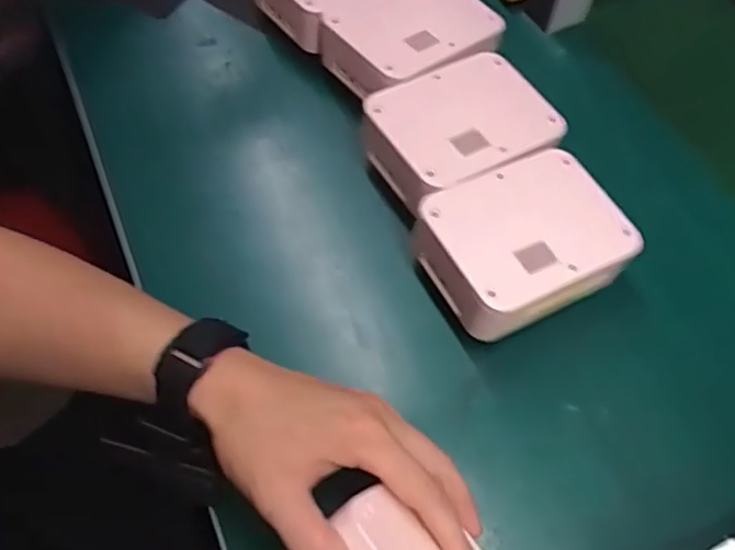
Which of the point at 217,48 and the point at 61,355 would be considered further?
the point at 217,48

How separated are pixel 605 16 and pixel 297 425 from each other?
483 mm

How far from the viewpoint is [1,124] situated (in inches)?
27.42

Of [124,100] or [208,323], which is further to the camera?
[124,100]

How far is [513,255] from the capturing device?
42.0 centimetres

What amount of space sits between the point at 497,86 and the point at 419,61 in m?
0.062

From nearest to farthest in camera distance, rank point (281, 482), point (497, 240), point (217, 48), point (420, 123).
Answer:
point (281, 482) < point (497, 240) < point (420, 123) < point (217, 48)

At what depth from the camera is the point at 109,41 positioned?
61.1 cm

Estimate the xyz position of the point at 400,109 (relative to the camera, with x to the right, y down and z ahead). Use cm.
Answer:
(2.5, -12.2, 47.6)

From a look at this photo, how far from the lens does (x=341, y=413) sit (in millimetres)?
332

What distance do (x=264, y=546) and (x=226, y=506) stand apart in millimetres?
32

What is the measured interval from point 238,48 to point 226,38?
0.045 feet

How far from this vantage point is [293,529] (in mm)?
291

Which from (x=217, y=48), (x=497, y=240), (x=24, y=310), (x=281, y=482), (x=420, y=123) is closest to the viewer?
(x=281, y=482)

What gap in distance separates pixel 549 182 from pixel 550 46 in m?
0.175

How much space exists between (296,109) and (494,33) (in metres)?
0.187

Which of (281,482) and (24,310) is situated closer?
(281,482)

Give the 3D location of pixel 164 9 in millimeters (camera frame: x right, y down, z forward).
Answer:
(-189, -247, 604)

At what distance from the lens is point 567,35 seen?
23.14 inches

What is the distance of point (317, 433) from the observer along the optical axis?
1.061 ft

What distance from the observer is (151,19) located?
60.4 cm

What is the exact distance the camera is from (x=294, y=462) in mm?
316

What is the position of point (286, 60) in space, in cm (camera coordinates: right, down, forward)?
(-7.3, -19.3, 58.6)
